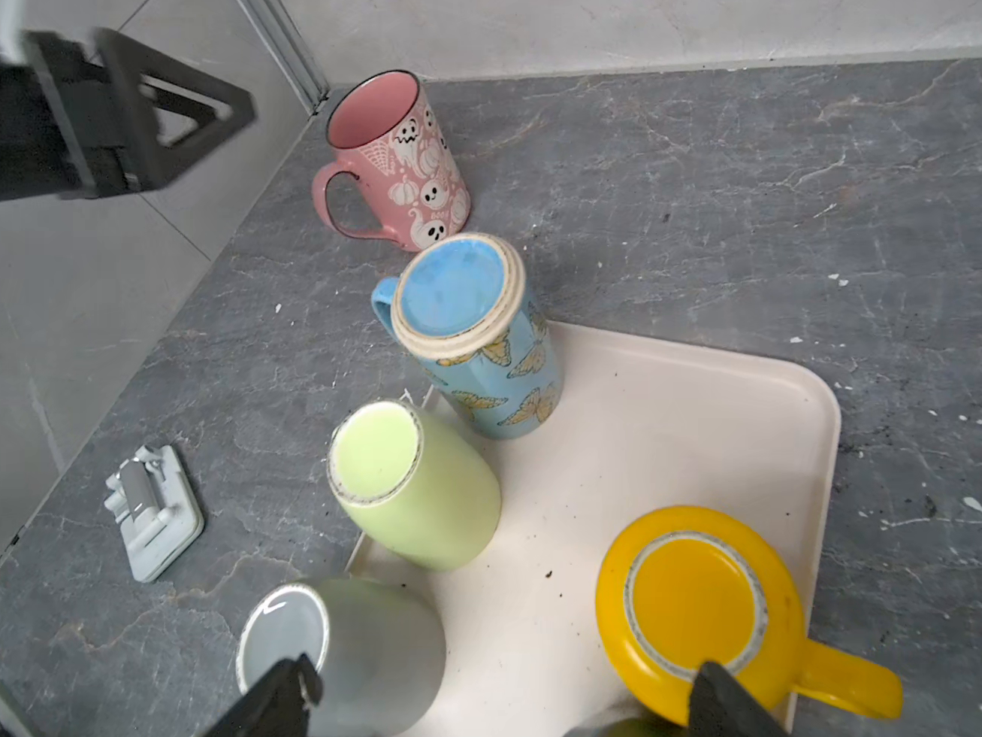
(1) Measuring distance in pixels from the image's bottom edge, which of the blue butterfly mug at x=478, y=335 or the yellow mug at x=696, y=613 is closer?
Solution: the yellow mug
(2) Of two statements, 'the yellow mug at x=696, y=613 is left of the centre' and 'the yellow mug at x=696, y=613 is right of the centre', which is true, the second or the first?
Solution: the second
